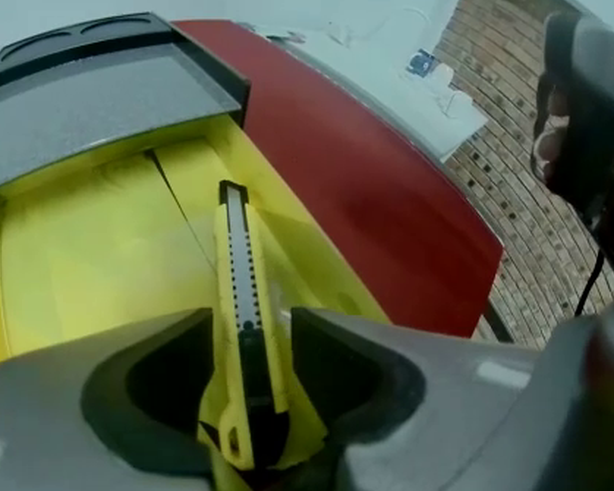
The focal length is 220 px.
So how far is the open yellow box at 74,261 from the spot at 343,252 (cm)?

It's about 18.8 centimeters.

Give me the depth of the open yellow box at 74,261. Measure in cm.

Its depth is about 8.7 centimeters.

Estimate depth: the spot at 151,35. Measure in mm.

Its depth is about 108 millimeters.

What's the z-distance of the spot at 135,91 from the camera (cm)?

The depth is 9.4 centimeters.

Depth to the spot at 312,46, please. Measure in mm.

Roughly 407 millimeters.

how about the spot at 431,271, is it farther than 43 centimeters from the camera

No.

